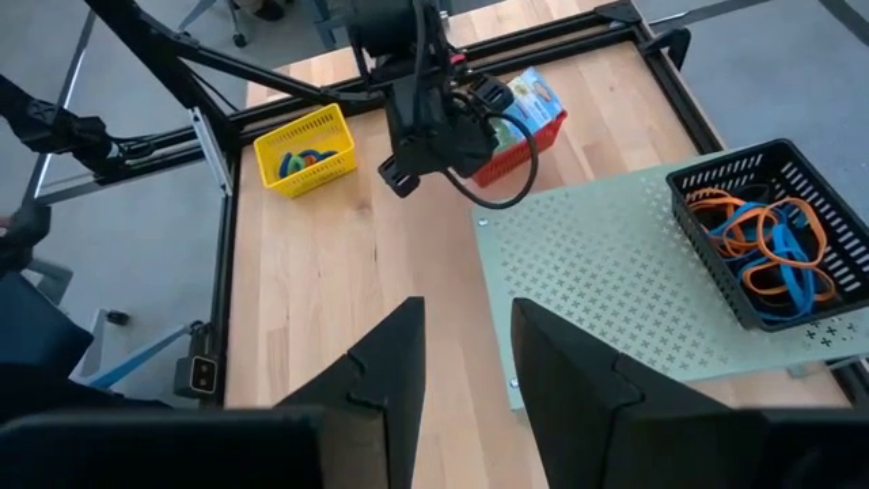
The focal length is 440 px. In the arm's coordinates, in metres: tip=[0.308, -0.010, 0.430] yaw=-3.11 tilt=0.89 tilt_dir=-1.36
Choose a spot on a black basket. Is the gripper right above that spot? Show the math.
Black basket: pixel (770, 163)
Going straight down, the gripper lands at: (528, 452)
Gap right in the picture ~ 0.249 m
Gap up in the picture ~ 0.226 m
Picture right, in the arm's axes = (cos(yaw), sin(yaw)) = (cos(-3.11), sin(-3.11)) = (-1.000, -0.032)
Picture up, in the arm's axes = (-sin(yaw), cos(yaw)) = (0.032, -1.000)
Move = gap right * picture right + gap up * picture up = 0.249 * (-1.000, -0.032) + 0.226 * (0.032, -1.000) = (-0.242, -0.234) m
Target = tip + move = (0.308, -0.010) + (-0.242, -0.234) = (0.066, -0.244) m
Distance to move = sqrt((-0.242)**2 + (-0.234)**2) = 0.337 m
Lined up (within 0.02 m)? 0.337 >= 0.02, so no
